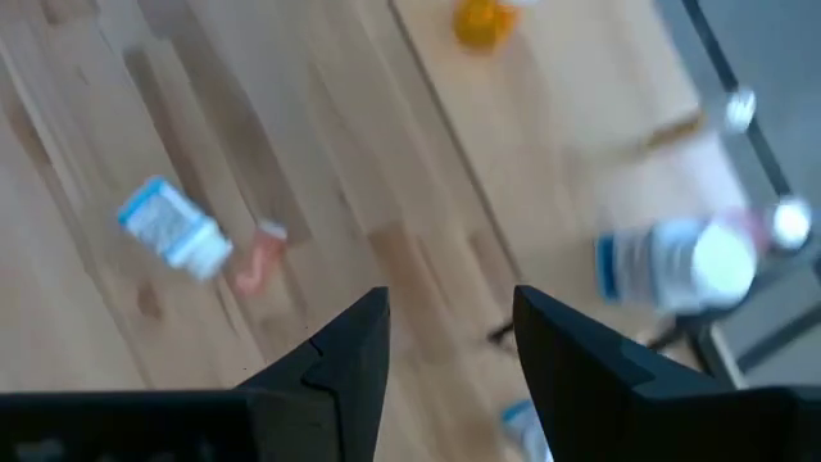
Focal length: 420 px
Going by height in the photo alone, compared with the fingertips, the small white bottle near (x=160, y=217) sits higher.
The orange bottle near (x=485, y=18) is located 0.227 m from the end effector's fingertips.
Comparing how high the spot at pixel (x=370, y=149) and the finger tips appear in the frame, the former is higher.
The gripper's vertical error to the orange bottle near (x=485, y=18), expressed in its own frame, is 0.091 m up.
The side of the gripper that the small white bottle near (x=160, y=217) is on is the left.
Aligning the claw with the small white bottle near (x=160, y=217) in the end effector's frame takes 0.222 m left and 0.052 m down.
